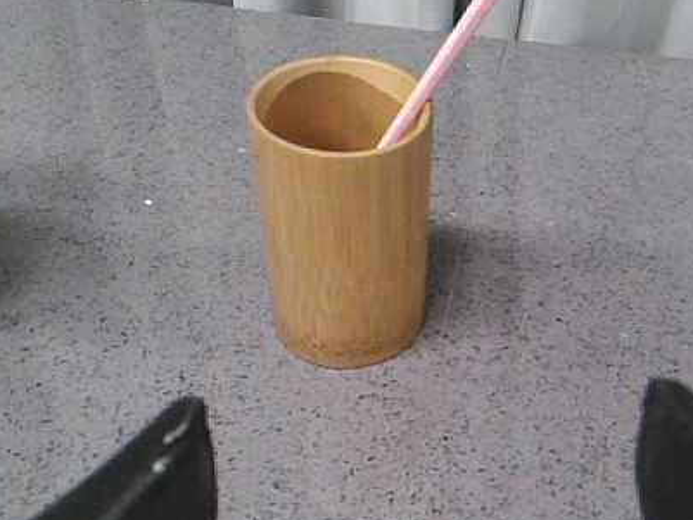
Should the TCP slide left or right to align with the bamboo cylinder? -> left
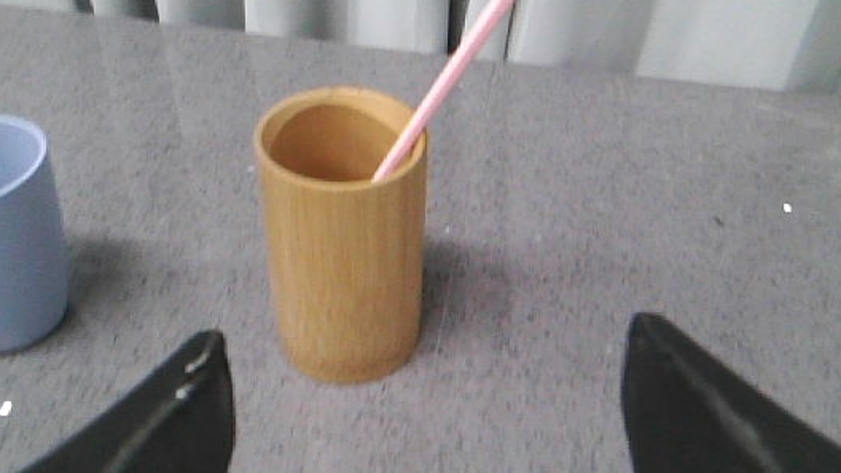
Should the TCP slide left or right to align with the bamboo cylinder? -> left
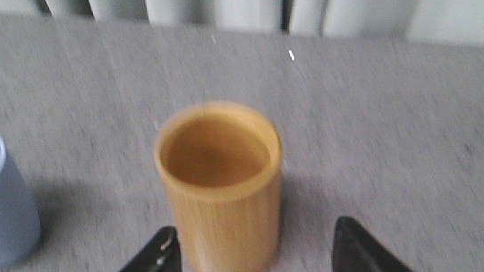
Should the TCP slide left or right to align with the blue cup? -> left
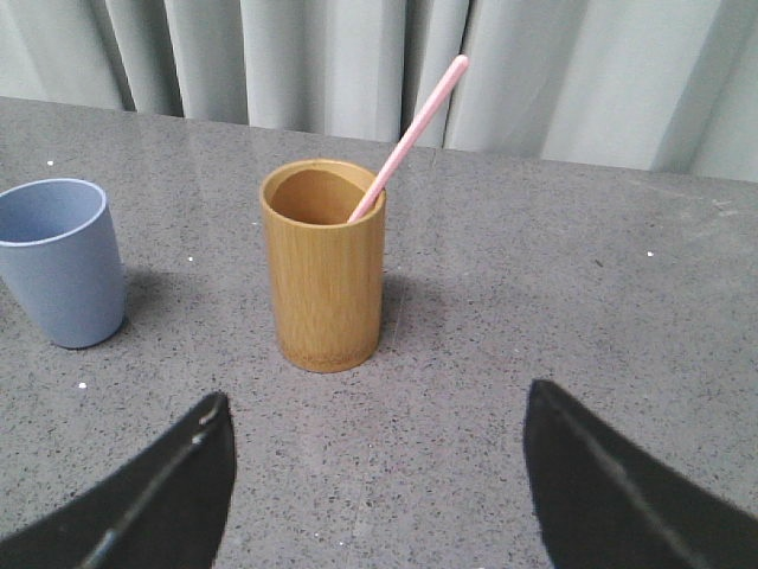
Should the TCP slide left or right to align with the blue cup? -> left
